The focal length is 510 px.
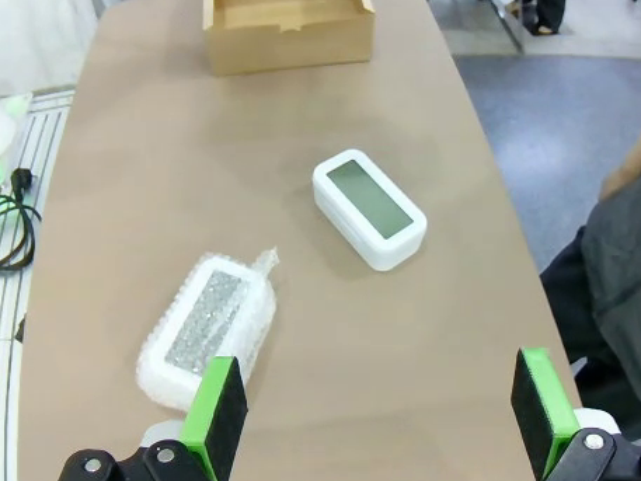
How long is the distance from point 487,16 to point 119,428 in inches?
97.87

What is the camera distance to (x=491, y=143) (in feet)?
6.10

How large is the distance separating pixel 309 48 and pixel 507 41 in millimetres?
1871

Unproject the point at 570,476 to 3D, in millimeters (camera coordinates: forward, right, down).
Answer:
(82, 46, 45)

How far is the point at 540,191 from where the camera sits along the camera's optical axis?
174.0cm

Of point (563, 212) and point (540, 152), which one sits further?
point (540, 152)

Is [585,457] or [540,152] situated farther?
[540,152]

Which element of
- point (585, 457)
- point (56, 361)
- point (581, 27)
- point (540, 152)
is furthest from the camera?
point (581, 27)

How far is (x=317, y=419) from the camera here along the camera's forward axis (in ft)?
1.55

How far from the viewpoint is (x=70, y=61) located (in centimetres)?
183.5

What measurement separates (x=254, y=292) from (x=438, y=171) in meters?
0.29

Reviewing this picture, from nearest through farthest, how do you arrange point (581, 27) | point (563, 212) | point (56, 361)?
point (56, 361)
point (563, 212)
point (581, 27)

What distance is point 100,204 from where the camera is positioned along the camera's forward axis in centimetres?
61.2

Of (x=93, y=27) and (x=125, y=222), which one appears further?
(x=93, y=27)

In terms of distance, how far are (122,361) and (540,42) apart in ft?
7.85

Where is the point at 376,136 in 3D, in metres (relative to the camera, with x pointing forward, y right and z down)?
(0.659, 0.072, -0.136)

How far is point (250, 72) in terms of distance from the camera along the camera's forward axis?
2.392ft

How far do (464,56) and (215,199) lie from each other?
73.54 inches

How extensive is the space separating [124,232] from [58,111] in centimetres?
47.7

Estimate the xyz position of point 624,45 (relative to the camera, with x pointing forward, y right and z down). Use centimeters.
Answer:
(224.8, 160.5, -104.0)

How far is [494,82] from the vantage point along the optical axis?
2.04 metres

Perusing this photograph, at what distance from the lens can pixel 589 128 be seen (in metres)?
1.91

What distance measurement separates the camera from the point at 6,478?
1.806 feet
